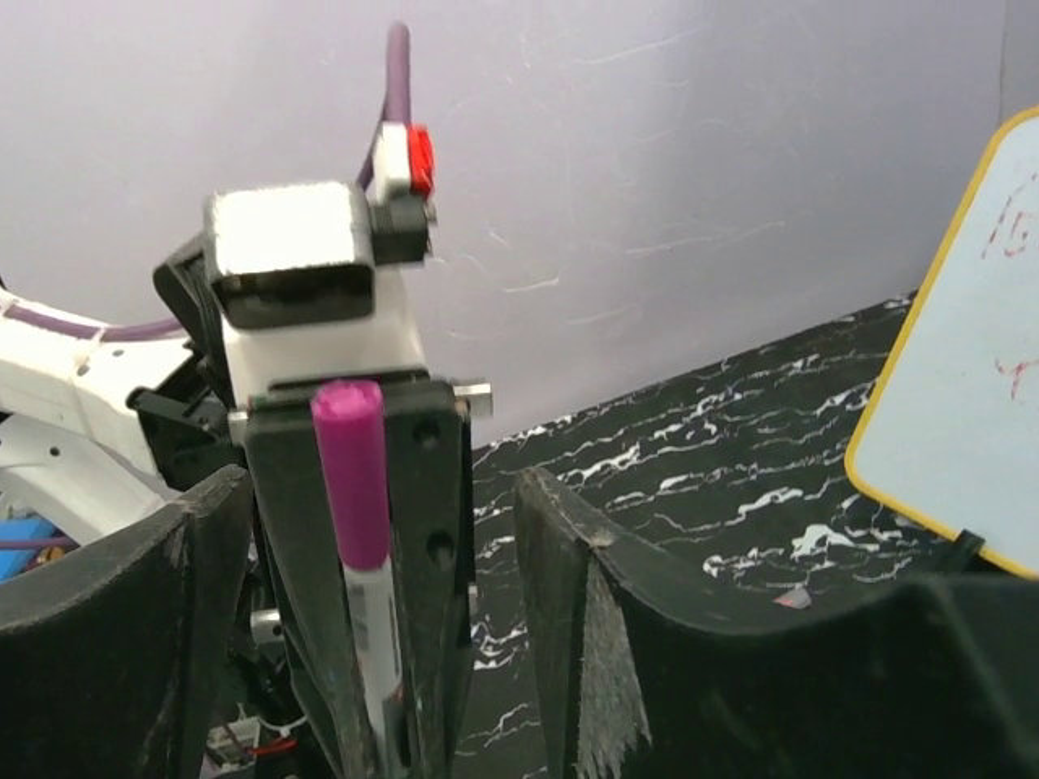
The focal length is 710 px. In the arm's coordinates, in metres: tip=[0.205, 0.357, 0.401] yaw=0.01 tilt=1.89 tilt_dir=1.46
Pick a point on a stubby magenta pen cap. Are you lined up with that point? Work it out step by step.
Stubby magenta pen cap: at (366, 503)
Where the gripper would land if it went straight down: below the picture
Gap right in the picture ≈ 0.001 m
Gap up in the picture ≈ -0.016 m (measured in the arm's xy plane; from this camera angle, the point appears above the landing spot)
Picture right, in the arm's axes = (cos(yaw), sin(yaw)) = (cos(0.01), sin(0.01)) = (1.000, 0.010)
Picture up, in the arm's axes = (-sin(yaw), cos(yaw)) = (-0.010, 1.000)
Move = gap right · picture right + gap up · picture up = 0.001 · (1.000, 0.010) + (-0.016) · (-0.010, 1.000) = (0.001, -0.016) m
Target = tip + move = (0.205, 0.357) + (0.001, -0.016) = (0.206, 0.341) m
Length of the move = √(0.001² + (-0.016)²) = 0.016 m
Lined up (within 0.02 m)? 0.016 < 0.02, so yes
